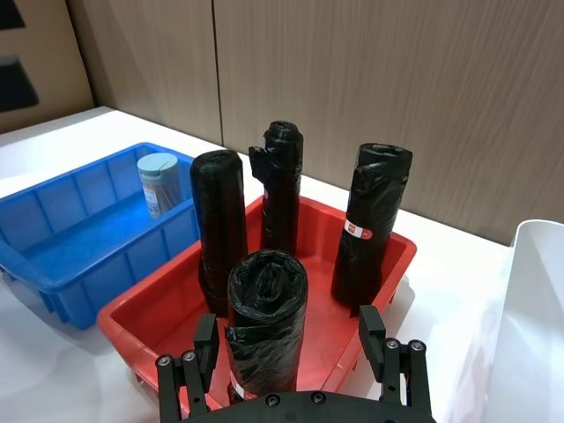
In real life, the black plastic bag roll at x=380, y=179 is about 167 mm long.
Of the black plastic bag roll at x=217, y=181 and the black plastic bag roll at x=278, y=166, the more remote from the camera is the black plastic bag roll at x=278, y=166.
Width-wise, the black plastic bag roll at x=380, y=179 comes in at 42 mm.
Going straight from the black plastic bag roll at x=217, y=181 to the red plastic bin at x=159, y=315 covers 135 mm.
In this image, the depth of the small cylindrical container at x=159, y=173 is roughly 416 mm.
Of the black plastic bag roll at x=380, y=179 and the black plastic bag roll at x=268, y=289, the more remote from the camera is the black plastic bag roll at x=380, y=179.
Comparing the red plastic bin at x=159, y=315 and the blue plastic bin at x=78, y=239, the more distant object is the blue plastic bin.
